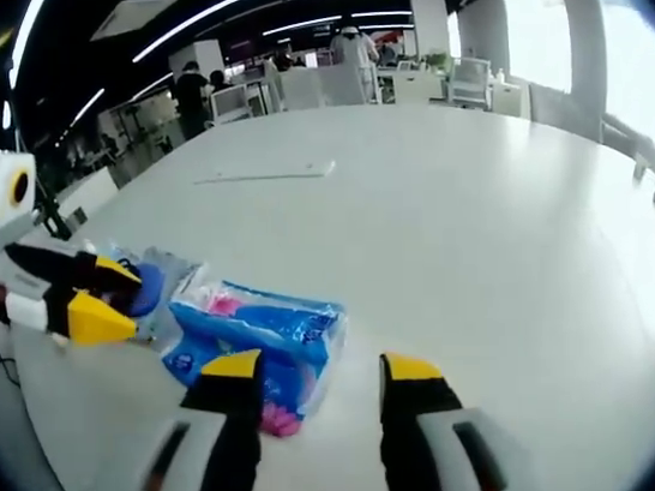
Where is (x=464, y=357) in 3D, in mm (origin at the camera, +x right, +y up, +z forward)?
(102, -82, 152)

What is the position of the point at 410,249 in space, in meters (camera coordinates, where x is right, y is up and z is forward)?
(0.084, -0.004, 0.244)

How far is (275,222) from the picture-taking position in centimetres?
31.3

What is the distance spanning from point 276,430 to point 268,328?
0.08 meters

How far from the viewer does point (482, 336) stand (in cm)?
16.0

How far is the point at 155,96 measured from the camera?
367.2 centimetres

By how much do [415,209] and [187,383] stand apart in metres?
0.30

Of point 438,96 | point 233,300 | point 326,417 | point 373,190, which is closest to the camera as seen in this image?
point 326,417

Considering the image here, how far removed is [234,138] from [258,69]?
121.65 inches

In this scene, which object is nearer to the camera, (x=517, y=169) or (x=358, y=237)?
(x=358, y=237)

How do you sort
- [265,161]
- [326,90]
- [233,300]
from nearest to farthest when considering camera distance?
[233,300] → [265,161] → [326,90]

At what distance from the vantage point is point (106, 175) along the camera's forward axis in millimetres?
1406

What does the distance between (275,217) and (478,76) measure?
2830mm

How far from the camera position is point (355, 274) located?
23.0 cm

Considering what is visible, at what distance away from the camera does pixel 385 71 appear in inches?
89.69

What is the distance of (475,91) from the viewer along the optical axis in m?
1.96

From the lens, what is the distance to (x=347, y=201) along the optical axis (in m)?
0.33

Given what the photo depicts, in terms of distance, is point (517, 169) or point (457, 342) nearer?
point (457, 342)

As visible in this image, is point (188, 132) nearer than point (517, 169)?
No

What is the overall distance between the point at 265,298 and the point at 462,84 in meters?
2.87

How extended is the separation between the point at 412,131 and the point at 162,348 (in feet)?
1.99

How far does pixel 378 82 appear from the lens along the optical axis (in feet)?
7.75

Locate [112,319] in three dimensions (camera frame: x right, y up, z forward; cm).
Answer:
(-12.6, -4.4, 10.3)
